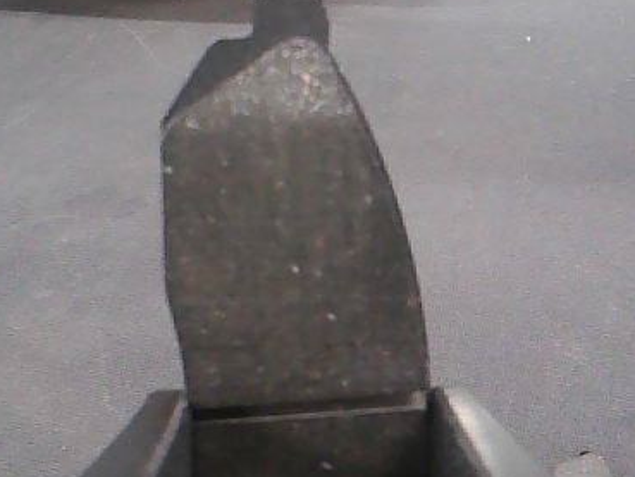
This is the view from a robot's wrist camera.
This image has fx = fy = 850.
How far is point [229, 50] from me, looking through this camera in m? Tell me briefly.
Approximately 0.115 meters.
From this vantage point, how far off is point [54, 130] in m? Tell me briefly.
It's 0.799 meters away.
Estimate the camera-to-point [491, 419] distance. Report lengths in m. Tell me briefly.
Depth: 0.113 meters.
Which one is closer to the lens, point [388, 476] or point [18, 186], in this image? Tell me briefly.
That's point [388, 476].
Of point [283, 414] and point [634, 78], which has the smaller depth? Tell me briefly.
I'd say point [283, 414].
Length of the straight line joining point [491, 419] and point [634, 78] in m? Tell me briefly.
I get 0.704 meters.
